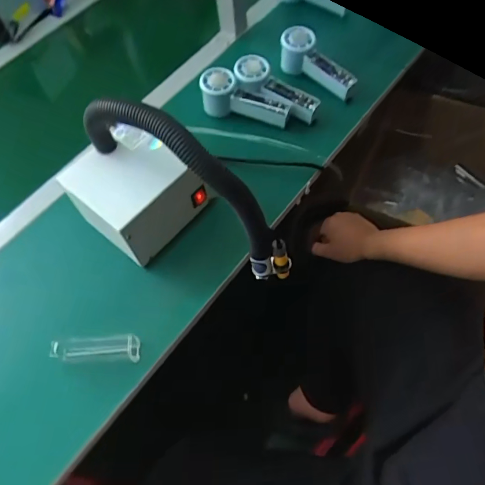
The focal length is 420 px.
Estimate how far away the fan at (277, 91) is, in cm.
67.8
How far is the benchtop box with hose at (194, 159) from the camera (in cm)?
50.2
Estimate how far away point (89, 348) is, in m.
0.501
